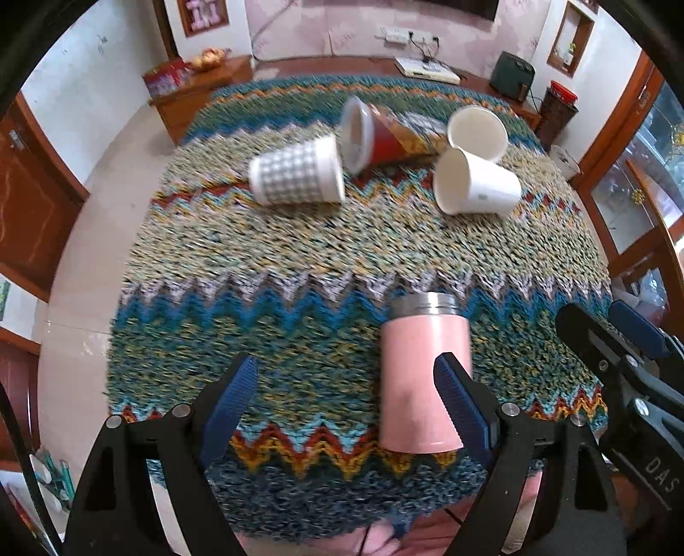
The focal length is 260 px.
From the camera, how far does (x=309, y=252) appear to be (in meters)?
0.245

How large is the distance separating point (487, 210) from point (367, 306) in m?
0.168

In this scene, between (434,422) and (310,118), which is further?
(310,118)

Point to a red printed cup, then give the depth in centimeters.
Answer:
[381, 135], 22.8 centimeters

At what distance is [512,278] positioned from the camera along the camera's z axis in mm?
238

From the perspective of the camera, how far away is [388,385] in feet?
0.534

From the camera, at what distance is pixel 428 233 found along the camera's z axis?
25.5 cm

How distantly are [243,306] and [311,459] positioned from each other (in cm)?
14.5

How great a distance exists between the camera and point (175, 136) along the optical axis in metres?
1.060

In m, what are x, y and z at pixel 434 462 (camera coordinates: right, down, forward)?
(0.076, 0.146, 0.173)

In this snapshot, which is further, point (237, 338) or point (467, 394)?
point (237, 338)

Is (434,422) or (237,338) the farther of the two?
(237,338)

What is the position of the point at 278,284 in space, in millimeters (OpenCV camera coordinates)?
(-59, -1, 233)

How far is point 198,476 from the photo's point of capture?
0.152ft

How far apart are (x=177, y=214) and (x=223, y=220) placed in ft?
0.243

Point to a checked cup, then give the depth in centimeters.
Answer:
(299, 176), 22.0 centimeters

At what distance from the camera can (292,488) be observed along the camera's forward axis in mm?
162

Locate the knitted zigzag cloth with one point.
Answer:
[299,257]

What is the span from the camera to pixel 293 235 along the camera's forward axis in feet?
0.825

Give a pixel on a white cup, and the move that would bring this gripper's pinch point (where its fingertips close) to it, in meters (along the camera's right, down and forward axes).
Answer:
(477, 184), offset (0.126, -0.130, 0.081)

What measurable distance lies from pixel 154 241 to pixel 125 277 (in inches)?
2.30
